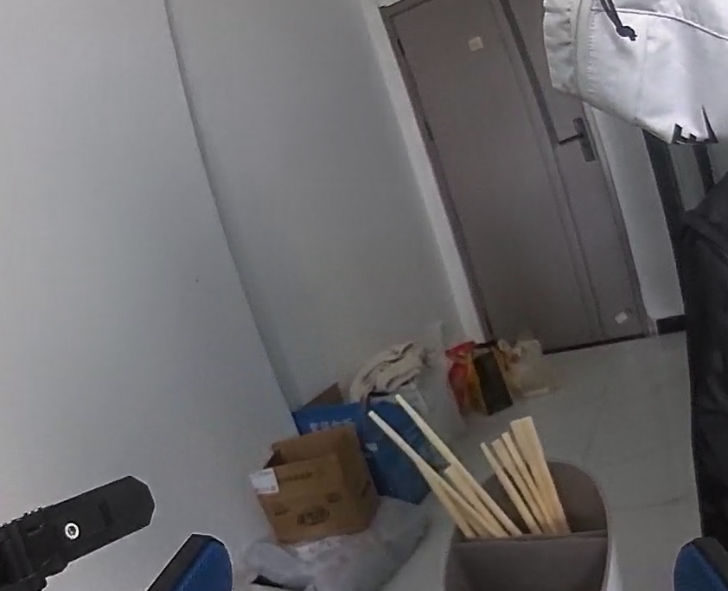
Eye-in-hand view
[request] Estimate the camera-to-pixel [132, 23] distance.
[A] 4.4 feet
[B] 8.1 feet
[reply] [A]
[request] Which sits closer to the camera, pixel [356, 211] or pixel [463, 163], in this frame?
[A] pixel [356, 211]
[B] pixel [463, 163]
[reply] [A]
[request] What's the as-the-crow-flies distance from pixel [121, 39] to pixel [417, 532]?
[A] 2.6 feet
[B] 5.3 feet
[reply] [B]
